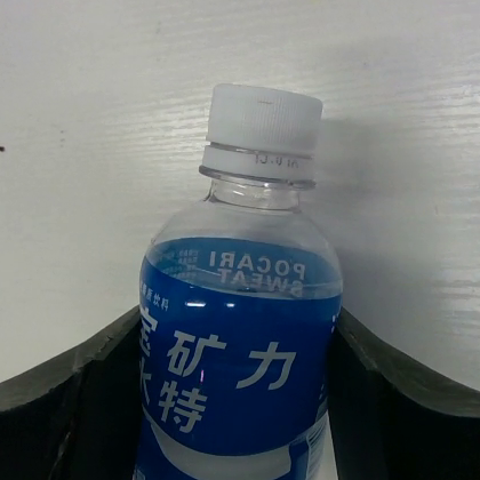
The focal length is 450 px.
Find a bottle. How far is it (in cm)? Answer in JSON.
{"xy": [242, 285], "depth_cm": 10.5}
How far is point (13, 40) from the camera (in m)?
0.194
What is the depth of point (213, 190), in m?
0.123
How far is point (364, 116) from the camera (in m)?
0.158
